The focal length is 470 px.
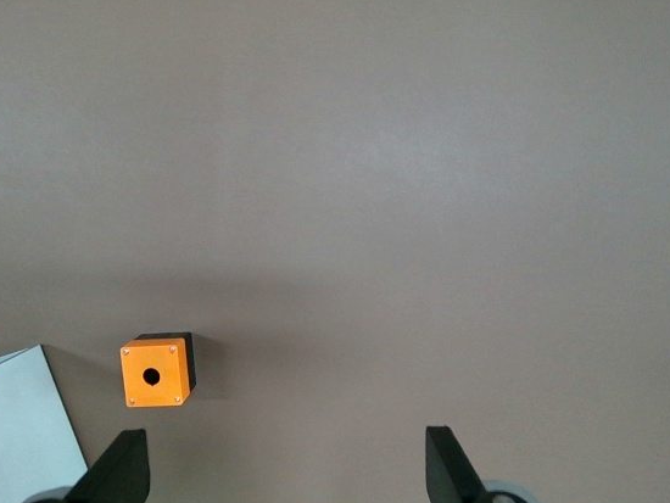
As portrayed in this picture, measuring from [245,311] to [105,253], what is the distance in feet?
0.66

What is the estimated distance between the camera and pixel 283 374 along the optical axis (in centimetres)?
63.7

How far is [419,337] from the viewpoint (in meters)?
0.63

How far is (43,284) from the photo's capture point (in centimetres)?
62.1

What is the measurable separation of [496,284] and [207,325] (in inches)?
15.26

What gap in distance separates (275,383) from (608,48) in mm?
601

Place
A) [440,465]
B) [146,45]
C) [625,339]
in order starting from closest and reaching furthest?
[440,465], [146,45], [625,339]

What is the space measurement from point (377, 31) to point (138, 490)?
57.8cm

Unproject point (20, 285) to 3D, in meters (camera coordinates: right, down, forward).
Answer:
(-0.429, 0.046, 0.621)

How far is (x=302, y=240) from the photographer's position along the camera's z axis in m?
0.62

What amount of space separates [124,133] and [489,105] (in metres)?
0.47

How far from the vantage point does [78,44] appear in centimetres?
58.9

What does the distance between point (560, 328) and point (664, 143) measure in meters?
0.27

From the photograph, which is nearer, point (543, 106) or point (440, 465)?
point (440, 465)

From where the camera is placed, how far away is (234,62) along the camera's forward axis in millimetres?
592

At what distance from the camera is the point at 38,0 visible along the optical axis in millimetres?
582

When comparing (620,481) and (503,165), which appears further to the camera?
(620,481)

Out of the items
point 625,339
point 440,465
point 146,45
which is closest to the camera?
point 440,465

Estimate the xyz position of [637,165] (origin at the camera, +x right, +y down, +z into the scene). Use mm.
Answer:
(383, -109, 608)

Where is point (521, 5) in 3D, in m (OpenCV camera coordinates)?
(0.228, -0.300, 0.586)

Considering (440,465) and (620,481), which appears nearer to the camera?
(440,465)

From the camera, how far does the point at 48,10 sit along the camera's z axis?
584 mm

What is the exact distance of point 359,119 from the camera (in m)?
0.60
